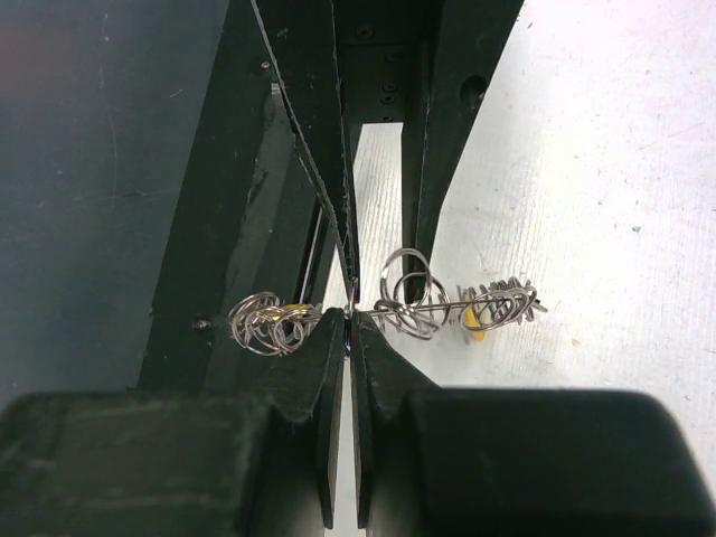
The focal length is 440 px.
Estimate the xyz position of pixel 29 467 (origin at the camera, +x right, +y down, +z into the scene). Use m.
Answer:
(-0.022, 0.014, 0.030)

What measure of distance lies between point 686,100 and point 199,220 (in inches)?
15.89

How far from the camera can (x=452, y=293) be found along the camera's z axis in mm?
341

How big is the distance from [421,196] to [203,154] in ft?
1.056

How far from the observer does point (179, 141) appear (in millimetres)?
419

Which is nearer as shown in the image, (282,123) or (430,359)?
(430,359)

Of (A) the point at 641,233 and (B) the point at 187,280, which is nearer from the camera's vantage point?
(A) the point at 641,233

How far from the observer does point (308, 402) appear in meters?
0.074

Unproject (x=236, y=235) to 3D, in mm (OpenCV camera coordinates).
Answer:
(-105, -28, 390)

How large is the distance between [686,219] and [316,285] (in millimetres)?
280

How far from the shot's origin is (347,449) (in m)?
0.342

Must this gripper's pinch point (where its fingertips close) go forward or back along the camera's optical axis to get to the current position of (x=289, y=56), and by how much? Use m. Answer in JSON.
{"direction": "back", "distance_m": 0.029}

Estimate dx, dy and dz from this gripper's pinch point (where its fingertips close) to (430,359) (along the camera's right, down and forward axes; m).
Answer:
(0.060, 0.052, 0.188)

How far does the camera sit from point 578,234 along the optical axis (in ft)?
1.071

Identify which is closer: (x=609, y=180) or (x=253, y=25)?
(x=609, y=180)

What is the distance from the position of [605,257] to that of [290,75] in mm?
285

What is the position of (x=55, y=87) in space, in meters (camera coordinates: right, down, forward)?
(-0.321, -0.192, 0.465)

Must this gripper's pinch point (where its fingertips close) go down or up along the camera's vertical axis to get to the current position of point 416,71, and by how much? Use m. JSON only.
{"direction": "up", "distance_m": 0.082}

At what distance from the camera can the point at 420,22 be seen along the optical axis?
0.435 ft

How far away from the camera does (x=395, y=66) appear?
152mm

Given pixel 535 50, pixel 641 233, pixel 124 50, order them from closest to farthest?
pixel 641 233 → pixel 535 50 → pixel 124 50

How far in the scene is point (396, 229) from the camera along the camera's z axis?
1.175ft

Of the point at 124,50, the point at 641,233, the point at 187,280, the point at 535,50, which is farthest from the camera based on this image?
the point at 124,50

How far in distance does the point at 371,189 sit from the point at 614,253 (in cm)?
19.0

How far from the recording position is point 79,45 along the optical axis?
0.466 metres

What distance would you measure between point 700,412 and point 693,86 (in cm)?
23.4

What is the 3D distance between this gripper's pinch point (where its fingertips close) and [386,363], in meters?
0.053
